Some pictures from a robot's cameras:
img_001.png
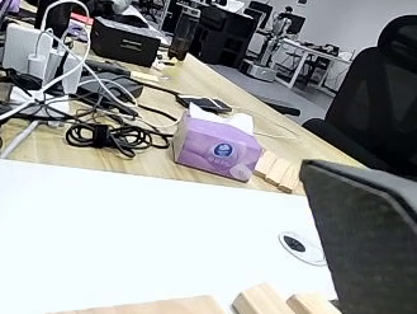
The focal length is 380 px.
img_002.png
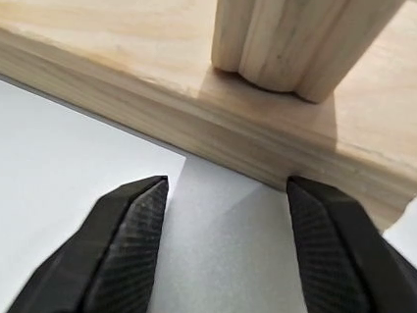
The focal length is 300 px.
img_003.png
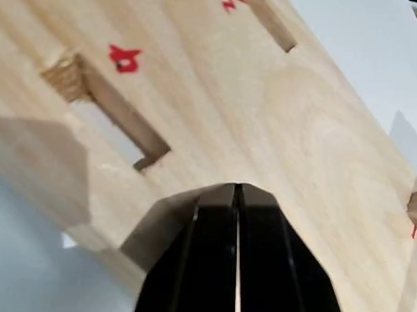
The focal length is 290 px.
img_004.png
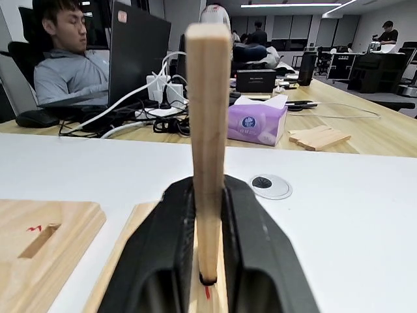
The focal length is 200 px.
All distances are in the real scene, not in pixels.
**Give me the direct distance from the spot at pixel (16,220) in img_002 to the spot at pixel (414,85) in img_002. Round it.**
0.14 m

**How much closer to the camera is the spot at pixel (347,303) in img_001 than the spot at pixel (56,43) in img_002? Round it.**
0.03 m

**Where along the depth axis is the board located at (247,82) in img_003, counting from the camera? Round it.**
0.12 m

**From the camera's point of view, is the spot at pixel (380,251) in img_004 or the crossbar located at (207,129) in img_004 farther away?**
the spot at pixel (380,251) in img_004

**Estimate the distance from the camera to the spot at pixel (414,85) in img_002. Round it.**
0.09 m

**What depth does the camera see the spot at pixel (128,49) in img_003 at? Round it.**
0.10 m

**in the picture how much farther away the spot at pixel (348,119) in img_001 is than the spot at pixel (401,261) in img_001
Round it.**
1.45 m

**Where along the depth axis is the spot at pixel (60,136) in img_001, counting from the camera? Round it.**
0.55 m

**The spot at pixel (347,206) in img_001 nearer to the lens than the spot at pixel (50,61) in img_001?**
yes

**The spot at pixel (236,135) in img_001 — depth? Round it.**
0.63 m

